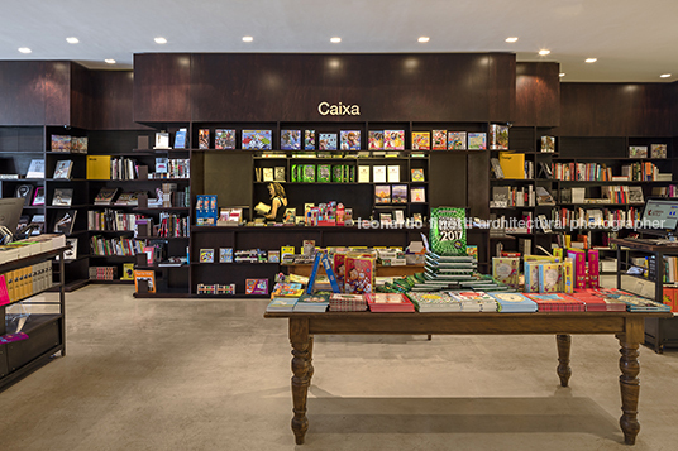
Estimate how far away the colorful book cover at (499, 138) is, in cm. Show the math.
Opposite edges: (499, 124), (499, 149)
Physical span: about 36.7 cm
Span in the image = 149 - 124 = 25 px
Focal length: about 460 px
Depth = focal length * physical span / span in the image = 460 * 36.7 / 25 = 675.3 cm
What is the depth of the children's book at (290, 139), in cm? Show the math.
Opposite edges: (280, 140), (301, 140)
Physical span: about 31.5 cm
Span in the image = 301 - 280 = 21 px
Depth = focal length * physical span / span in the image = 460 * 31.5 / 21 = 690.0 cm
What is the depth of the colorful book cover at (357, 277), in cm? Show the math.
Opposite edges: (359, 255), (359, 294)
Physical span: about 25.9 cm
Span in the image = 294 - 255 = 39 px
Depth = focal length * physical span / span in the image = 460 * 25.9 / 39 = 305.5 cm
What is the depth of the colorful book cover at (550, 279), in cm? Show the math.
Opposite edges: (550, 262), (550, 292)
Physical span: about 19.8 cm
Span in the image = 292 - 262 = 30 px
Depth = focal length * physical span / span in the image = 460 * 19.8 / 30 = 303.6 cm
